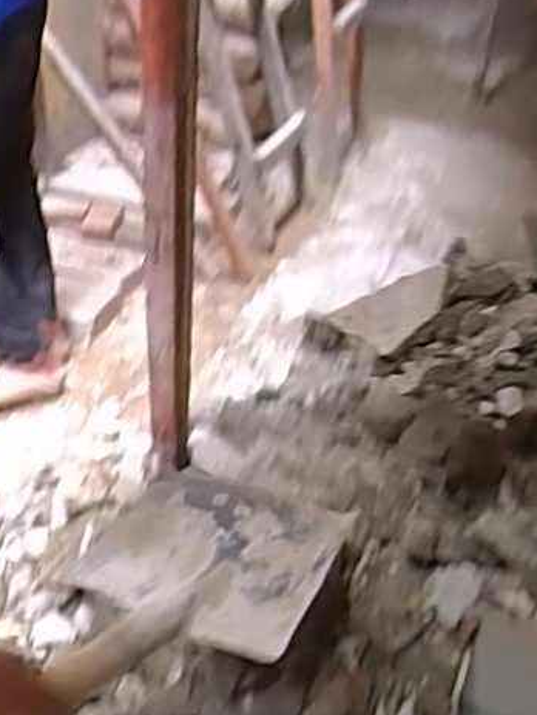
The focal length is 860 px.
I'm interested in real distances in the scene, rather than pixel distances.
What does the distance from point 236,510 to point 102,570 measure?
0.627 feet

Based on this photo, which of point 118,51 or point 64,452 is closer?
point 64,452

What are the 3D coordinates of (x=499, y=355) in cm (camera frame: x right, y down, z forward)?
(27.9, -0.1, 107.5)

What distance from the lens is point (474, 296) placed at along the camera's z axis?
1137mm

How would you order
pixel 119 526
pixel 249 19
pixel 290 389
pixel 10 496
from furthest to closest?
1. pixel 249 19
2. pixel 290 389
3. pixel 10 496
4. pixel 119 526

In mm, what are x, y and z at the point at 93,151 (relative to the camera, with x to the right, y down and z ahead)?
(-522, -609, 2573)

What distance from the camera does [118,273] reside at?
2.173m

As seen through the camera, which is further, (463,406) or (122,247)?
(122,247)

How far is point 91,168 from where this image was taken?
2.576 metres

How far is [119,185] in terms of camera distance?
2508mm

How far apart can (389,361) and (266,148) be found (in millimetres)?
1373

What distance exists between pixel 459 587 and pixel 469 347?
0.981 ft

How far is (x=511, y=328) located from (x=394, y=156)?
1888mm

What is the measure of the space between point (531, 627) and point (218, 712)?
0.388 metres

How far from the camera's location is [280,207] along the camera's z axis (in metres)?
2.596

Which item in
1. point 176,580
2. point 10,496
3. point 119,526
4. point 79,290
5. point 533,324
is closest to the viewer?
point 176,580

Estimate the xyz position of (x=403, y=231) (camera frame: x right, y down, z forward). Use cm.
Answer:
(38.4, -35.7, 255.2)

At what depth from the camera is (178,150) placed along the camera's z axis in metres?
1.193

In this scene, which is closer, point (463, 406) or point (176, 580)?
point (176, 580)

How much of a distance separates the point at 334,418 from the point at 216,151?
142.9cm

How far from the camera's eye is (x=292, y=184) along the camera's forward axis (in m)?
2.690

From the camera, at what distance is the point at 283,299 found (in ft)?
7.445

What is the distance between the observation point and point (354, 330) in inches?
45.66
